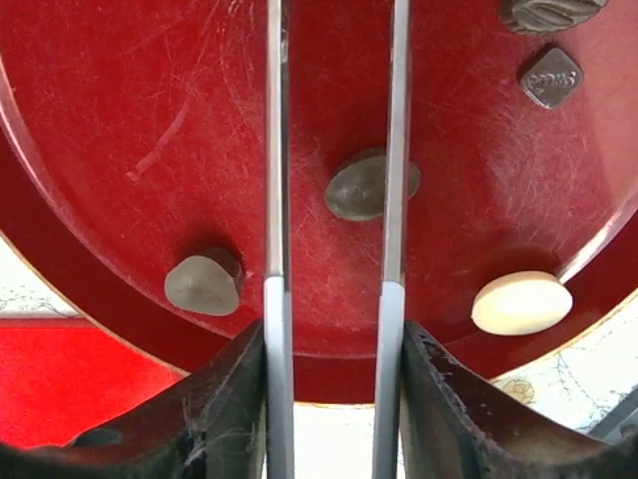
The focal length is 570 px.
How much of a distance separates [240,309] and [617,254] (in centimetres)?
16.8

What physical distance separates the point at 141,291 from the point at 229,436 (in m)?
0.202

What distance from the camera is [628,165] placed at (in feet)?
0.704

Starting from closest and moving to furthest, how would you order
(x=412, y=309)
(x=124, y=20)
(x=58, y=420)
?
1. (x=124, y=20)
2. (x=412, y=309)
3. (x=58, y=420)

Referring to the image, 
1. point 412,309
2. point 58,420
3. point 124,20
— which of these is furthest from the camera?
point 58,420

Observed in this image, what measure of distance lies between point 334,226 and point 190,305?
0.242 ft

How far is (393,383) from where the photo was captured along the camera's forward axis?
126mm

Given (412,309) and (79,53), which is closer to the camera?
(79,53)

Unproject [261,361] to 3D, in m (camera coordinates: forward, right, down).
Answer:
(0.120, -0.012, 0.026)

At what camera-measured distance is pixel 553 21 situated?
185 mm

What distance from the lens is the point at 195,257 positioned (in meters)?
0.242

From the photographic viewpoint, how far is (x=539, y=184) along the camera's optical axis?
0.224 meters

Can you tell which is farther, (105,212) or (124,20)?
(105,212)

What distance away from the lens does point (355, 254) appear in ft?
0.826

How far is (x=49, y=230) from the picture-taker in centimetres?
26.1

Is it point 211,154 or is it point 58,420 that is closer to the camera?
point 211,154

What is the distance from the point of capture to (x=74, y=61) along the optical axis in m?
0.233

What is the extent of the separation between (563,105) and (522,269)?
7.0cm

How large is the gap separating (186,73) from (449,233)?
12.5 centimetres

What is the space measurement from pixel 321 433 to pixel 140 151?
17.5cm

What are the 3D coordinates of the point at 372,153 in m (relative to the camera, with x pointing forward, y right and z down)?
(0.216, 0.021, -0.032)

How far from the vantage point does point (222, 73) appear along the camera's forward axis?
0.226 metres

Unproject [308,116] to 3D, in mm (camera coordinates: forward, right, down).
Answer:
(227, -4, -49)
